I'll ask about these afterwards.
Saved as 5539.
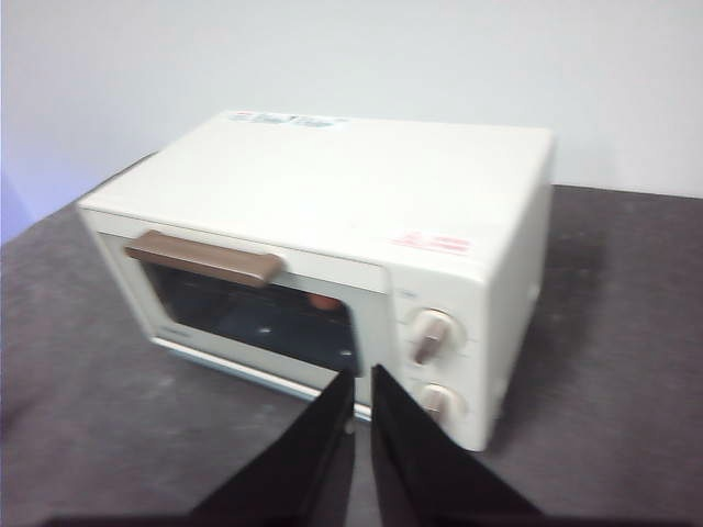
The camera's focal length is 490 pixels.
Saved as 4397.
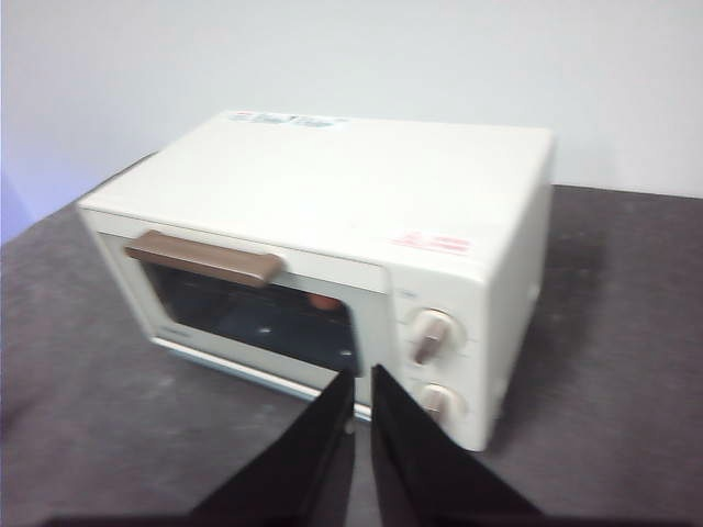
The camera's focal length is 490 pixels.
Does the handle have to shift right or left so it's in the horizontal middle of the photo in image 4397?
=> Right
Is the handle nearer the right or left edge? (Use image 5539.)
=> Left
